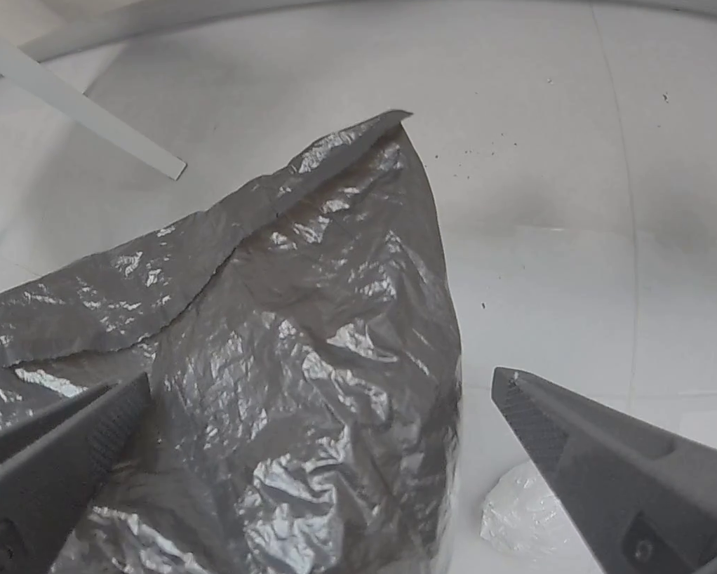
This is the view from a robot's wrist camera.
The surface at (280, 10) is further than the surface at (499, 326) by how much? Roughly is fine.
9 cm

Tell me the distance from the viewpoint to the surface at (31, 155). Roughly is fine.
50 cm

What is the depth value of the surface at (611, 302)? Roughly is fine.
30 cm

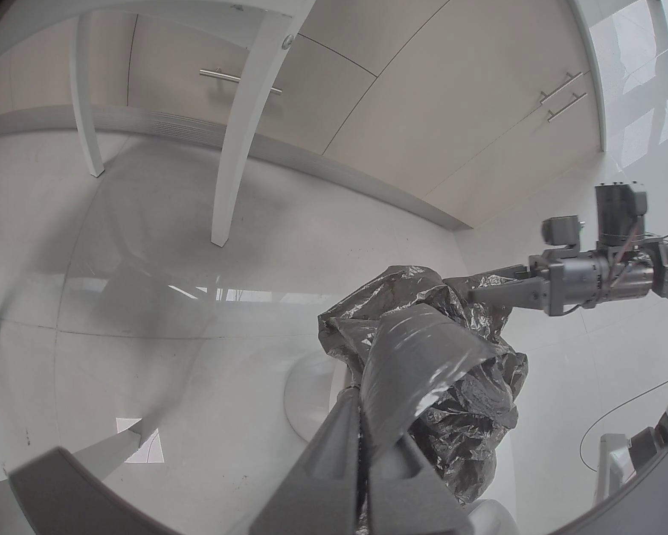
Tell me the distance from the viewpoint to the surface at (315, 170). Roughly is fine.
62 cm

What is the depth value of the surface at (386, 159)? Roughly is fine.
54 cm

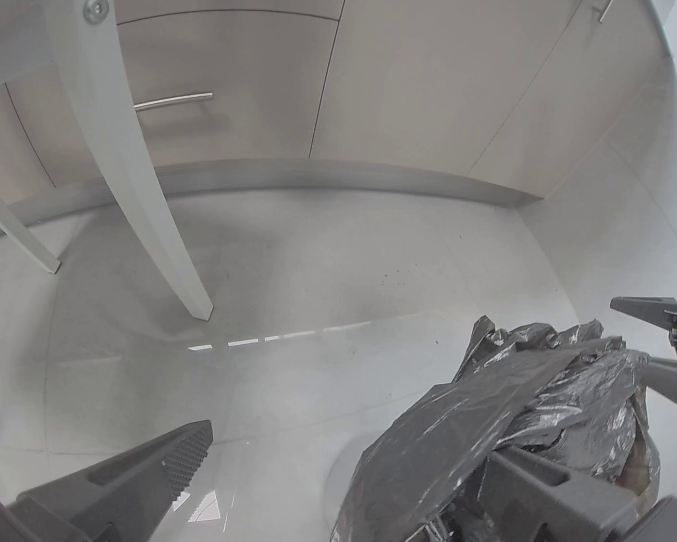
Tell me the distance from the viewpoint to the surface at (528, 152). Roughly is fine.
51 cm

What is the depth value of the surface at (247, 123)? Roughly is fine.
33 cm

